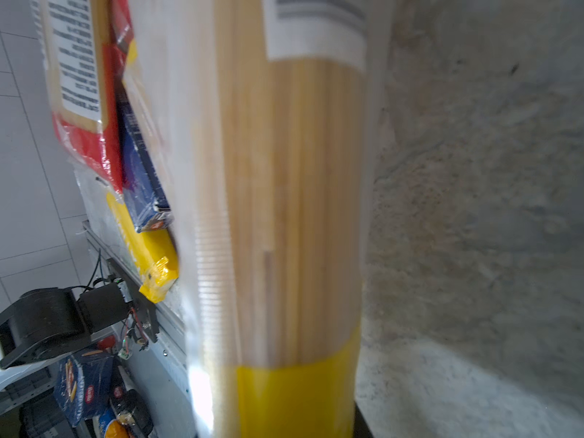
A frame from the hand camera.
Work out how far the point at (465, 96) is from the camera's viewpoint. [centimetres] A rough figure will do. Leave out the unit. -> 9
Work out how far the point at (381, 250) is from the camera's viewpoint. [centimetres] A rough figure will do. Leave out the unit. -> 12
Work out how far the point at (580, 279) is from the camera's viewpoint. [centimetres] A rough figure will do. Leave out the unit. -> 8
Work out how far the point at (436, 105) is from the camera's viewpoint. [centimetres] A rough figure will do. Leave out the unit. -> 9
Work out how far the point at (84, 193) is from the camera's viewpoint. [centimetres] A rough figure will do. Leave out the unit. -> 53
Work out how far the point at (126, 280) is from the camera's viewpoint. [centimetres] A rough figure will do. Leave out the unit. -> 41
